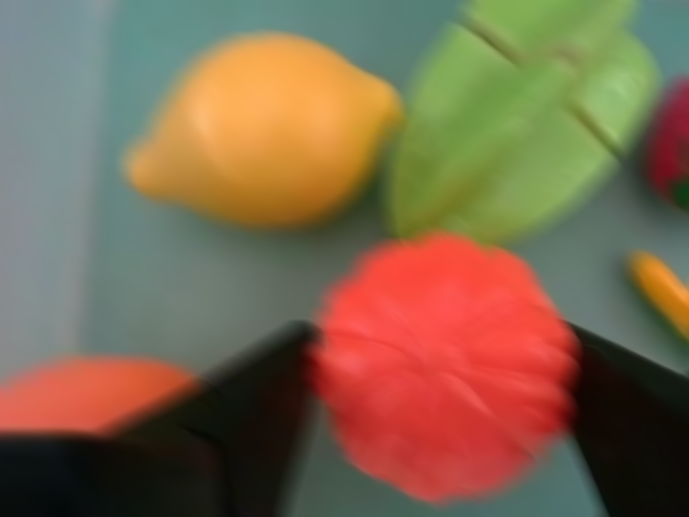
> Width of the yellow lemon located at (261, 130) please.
roughly 1.8in
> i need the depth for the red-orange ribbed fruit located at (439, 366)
roughly 3.2in
